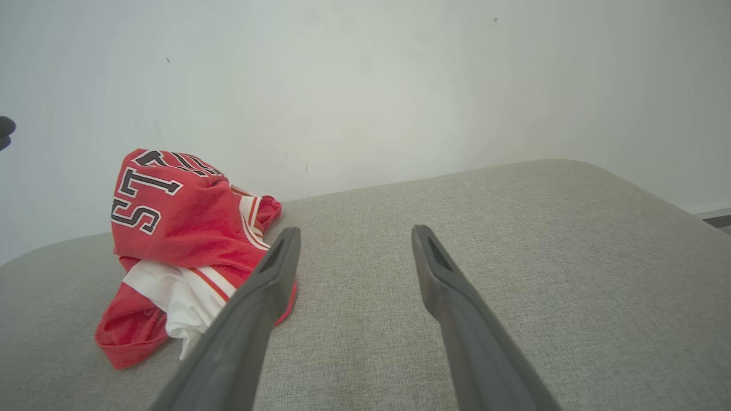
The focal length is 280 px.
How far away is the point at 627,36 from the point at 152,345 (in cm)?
77.9

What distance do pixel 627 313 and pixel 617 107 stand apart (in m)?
0.52

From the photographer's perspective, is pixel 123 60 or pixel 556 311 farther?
pixel 123 60

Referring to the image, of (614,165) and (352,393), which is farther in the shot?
(614,165)

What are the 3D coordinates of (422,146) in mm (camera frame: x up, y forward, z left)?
(161, 552, -110)

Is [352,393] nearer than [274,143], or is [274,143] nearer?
[352,393]

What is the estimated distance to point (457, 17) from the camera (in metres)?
0.45

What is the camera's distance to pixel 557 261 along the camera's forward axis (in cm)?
23.7

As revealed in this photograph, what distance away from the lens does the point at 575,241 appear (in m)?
0.25

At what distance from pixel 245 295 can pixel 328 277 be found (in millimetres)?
184

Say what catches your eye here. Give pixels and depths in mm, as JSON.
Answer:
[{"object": "garment", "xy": [177, 240], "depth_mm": 224}]

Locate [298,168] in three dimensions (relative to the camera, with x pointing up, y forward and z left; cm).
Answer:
(12.2, 57.4, 14.1)

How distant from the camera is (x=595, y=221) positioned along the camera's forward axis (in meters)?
0.28

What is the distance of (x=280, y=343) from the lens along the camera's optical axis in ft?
0.69

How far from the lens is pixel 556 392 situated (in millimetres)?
157

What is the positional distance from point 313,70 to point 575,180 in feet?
1.45

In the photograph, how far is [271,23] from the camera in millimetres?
450

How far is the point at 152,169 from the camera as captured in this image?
241mm
